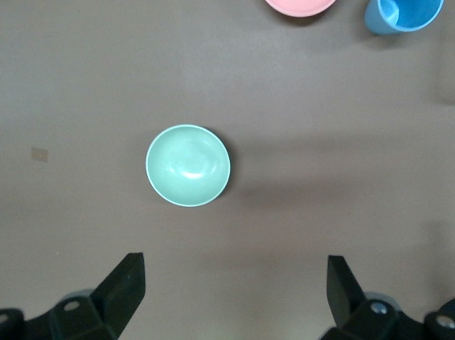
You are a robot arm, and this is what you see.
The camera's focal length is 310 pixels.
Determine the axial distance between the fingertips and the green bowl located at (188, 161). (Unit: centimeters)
about 37.9 cm
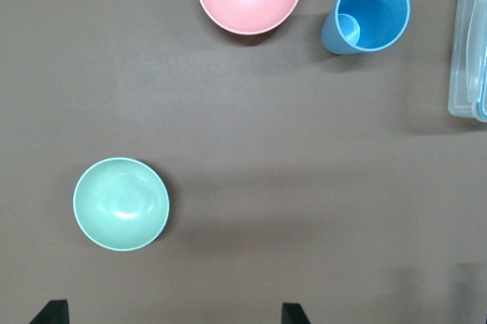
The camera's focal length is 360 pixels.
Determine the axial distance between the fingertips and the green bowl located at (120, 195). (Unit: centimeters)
about 38.7 cm
